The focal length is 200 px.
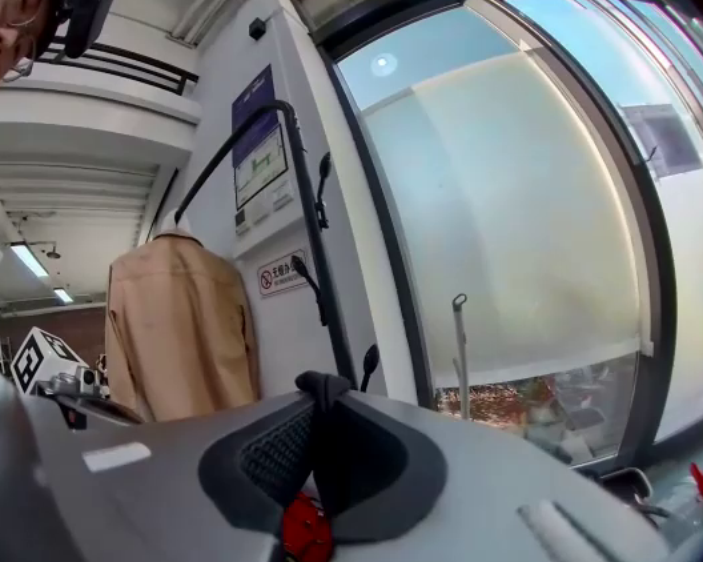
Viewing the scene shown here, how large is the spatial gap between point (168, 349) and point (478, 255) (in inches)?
41.99

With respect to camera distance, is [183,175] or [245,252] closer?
[245,252]

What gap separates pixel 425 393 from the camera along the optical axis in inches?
23.82

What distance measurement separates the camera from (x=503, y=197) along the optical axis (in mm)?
585

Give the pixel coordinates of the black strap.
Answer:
(320,385)

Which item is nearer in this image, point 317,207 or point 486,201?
point 317,207

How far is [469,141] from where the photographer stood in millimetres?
620

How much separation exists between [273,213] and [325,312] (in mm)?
459

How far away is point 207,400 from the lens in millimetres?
538

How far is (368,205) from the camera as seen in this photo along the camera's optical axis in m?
0.614

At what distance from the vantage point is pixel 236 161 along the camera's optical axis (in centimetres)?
70.2

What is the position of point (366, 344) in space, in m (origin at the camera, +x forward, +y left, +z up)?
(0.459, -0.037, -0.148)

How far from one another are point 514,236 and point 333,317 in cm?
68.5

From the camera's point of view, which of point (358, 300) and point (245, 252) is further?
point (245, 252)

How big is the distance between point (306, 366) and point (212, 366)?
0.335m

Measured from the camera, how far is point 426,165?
70.8 cm

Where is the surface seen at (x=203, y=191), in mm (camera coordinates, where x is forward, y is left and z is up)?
(881, 788, 496)

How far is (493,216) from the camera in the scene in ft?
1.995
